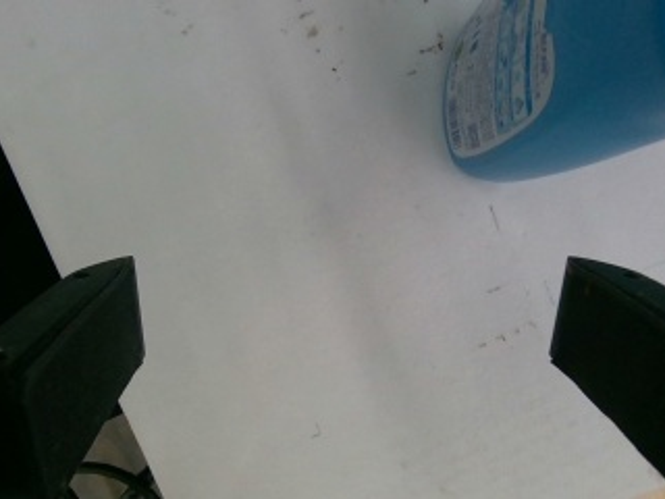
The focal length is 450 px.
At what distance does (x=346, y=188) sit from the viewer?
9.79 inches

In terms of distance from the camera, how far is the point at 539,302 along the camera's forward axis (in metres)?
0.257

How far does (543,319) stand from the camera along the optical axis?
0.258 m

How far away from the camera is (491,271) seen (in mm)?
255

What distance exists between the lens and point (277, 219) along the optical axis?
24.9 centimetres

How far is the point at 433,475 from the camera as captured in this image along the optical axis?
0.870 ft

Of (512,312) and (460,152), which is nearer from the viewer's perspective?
(460,152)

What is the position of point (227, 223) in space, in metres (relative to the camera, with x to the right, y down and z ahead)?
(-0.059, -0.015, 0.249)

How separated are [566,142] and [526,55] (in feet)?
0.103

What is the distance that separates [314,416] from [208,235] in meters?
0.120

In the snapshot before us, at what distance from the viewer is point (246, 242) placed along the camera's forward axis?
250 millimetres

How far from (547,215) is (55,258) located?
0.907 ft

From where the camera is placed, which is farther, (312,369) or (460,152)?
(312,369)

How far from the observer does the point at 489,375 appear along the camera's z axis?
0.854 feet

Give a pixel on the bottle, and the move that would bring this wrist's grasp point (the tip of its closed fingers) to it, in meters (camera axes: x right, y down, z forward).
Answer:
(582, 82), offset (0.066, -0.052, 0.014)

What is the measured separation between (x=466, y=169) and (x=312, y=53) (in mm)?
102

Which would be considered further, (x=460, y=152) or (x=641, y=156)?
(x=641, y=156)

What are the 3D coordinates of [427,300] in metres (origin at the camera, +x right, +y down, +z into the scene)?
(0.052, 0.028, 0.255)
